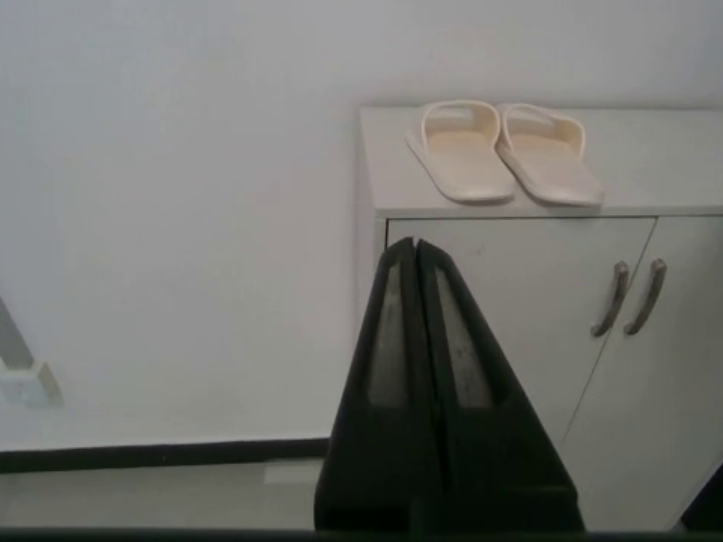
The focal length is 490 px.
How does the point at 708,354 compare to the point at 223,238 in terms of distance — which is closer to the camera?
the point at 708,354

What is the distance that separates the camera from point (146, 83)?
50.8 centimetres

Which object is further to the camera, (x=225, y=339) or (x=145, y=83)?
(x=225, y=339)

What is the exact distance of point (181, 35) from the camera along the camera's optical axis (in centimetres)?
48.7

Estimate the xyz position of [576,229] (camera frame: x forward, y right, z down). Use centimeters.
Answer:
(36.7, 16.2, -3.1)

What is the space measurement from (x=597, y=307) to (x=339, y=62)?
0.350 meters

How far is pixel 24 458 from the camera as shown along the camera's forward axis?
2.597ft

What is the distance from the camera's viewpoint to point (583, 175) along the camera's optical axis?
0.366m

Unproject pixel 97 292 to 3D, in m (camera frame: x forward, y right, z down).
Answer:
(0.636, -0.340, 0.028)

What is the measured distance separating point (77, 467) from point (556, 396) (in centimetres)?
76.7

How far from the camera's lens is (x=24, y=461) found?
79.6 cm

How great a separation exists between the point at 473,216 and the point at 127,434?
27.55 inches

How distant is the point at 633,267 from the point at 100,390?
28.34 inches

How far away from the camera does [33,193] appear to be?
1.837 feet

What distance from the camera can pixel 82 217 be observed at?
58.0 cm

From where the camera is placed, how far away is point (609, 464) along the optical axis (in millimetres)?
571

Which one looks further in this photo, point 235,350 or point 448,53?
point 235,350
